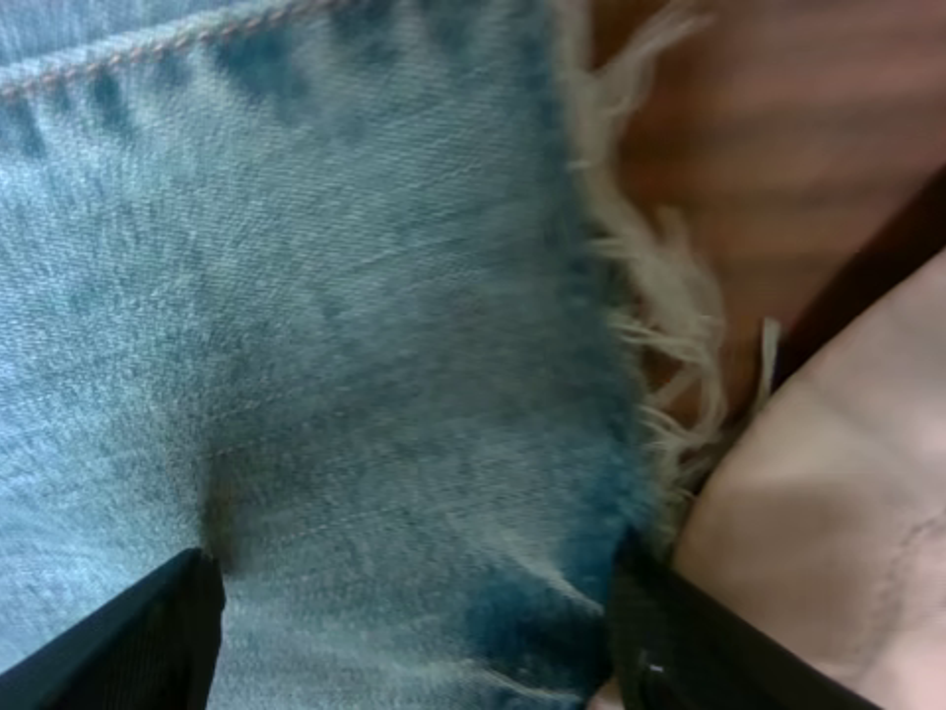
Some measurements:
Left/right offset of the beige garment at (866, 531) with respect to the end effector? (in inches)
right by 2.3 in
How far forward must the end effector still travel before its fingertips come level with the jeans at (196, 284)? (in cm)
~1.4 cm
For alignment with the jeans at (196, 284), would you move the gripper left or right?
left
